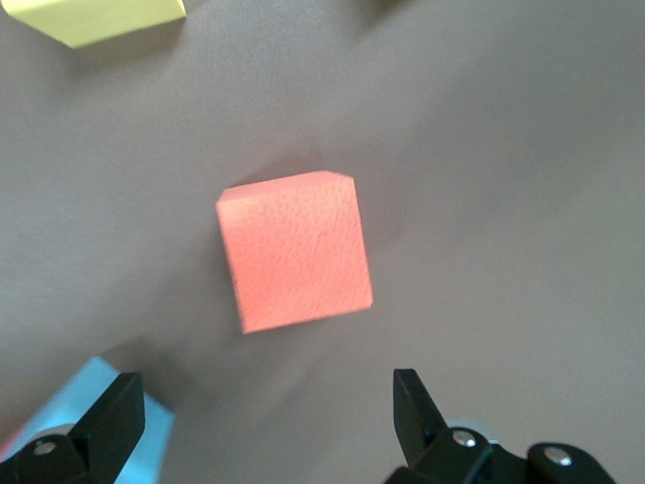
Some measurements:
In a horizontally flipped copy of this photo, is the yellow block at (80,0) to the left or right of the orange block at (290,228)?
right
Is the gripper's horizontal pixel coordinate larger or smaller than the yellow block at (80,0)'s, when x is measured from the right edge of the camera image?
smaller
